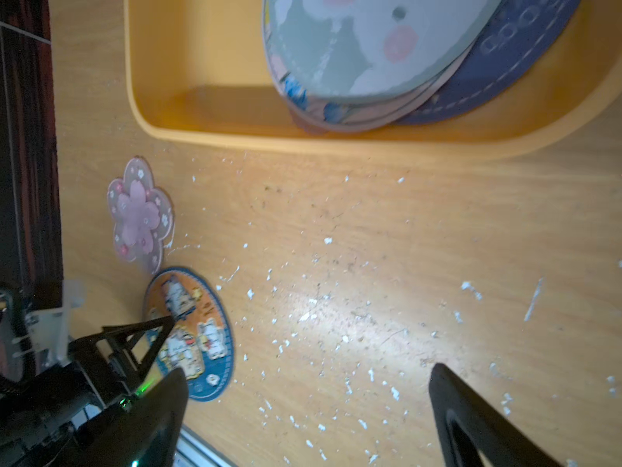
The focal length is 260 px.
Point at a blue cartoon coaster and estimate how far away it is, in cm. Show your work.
Pixel: (525, 26)
Edges: (473, 47), (513, 83)
Span in pixels = √((513 − 473)² + (83 − 47)²) = 54 px
Actual span ≈ 3.3 cm
Depth = focal length × actual span ÷ span in pixels = 260 × 3.3 ÷ 54 = 15.9 cm
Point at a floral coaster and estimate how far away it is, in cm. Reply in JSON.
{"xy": [141, 208], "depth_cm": 37.4}
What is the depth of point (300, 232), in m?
0.26
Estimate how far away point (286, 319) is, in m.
0.28
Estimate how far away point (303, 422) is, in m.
0.29
